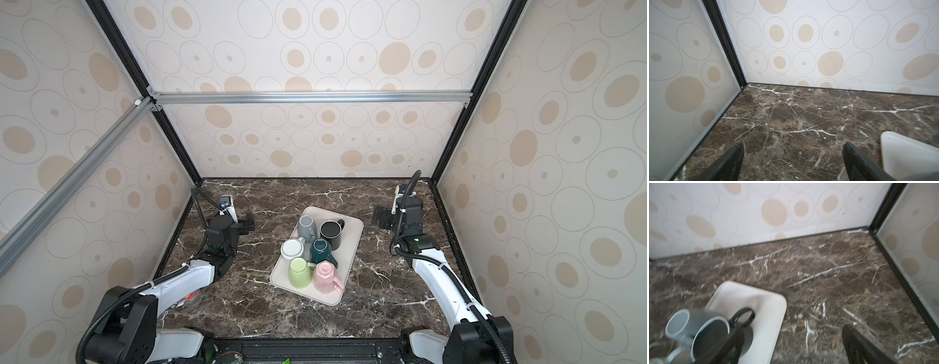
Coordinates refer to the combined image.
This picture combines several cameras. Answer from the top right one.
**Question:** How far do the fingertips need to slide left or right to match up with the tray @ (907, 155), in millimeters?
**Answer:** My estimate is 294 mm to the right.

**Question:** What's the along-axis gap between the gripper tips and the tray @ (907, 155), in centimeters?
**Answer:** About 9.6 cm, forward only.

